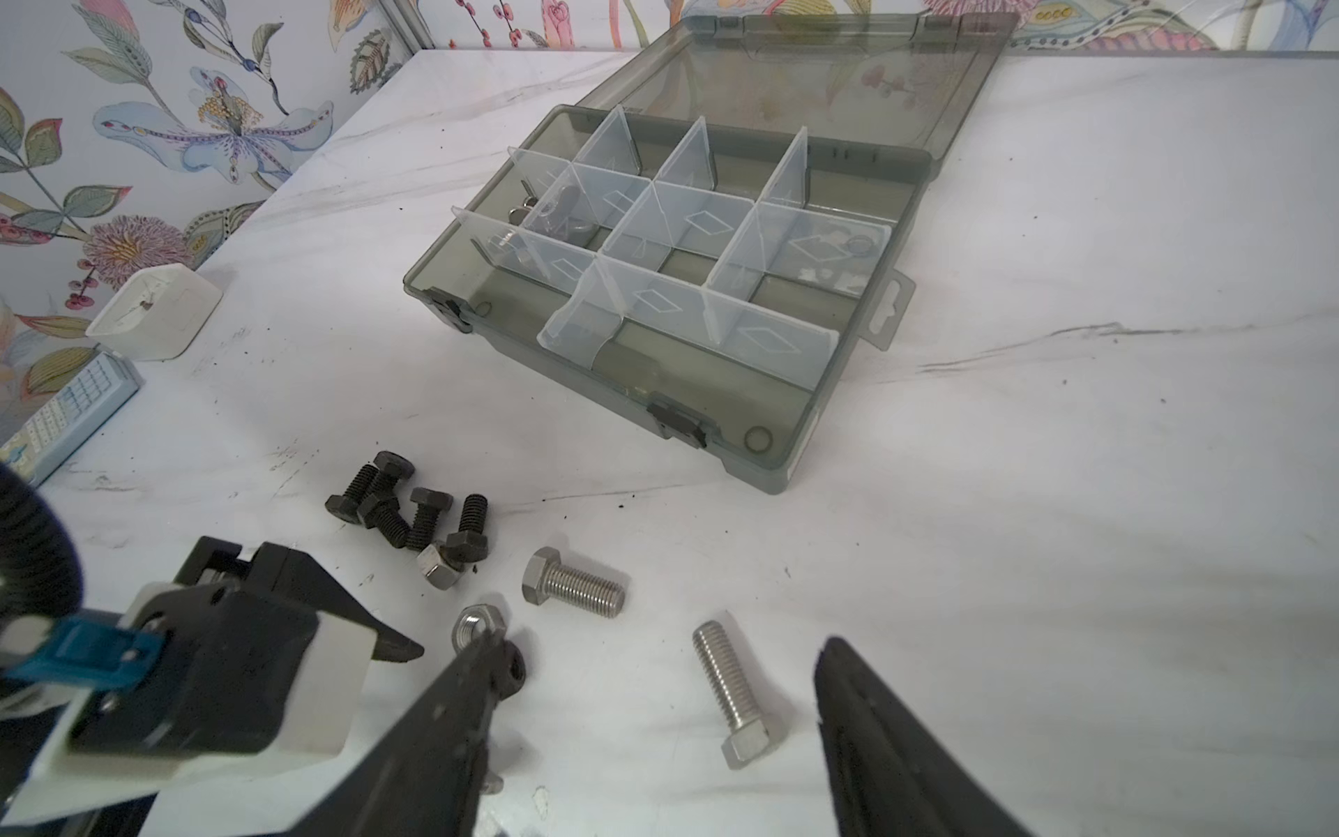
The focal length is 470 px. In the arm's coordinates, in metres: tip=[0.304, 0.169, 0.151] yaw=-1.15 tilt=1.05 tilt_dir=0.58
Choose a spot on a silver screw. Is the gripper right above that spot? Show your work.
Silver screw: at (746, 745)
Where the gripper would land: (727, 684)
Error right in the image ≈ 0.006 m
Error up in the image ≈ -0.019 m
Image right, in the arm's axes = (cos(yaw), sin(yaw)) = (cos(-1.15), sin(-1.15)) = (0.408, -0.913)
Image up, in the arm's axes = (-sin(yaw), cos(yaw)) = (0.913, 0.408)
Move = error right * image right + error up * image up = 0.006 * (0.408, -0.913) + (-0.019) * (0.913, 0.408) = (-0.015, -0.013) m
Goal = tip + move = (0.304, 0.169) + (-0.015, -0.013) = (0.289, 0.156) m
Length of the move = sqrt((-0.015)^2 + (-0.013)^2) = 0.01985 m
Lined up (within 0.02 m)? 0.01985 < 0.02, so yes
